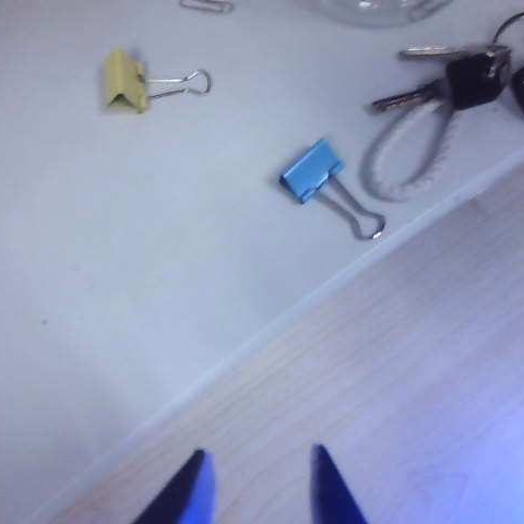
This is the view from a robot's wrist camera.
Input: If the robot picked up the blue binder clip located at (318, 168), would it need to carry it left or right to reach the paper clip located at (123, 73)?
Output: left
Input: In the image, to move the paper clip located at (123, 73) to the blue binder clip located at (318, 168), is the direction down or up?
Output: down
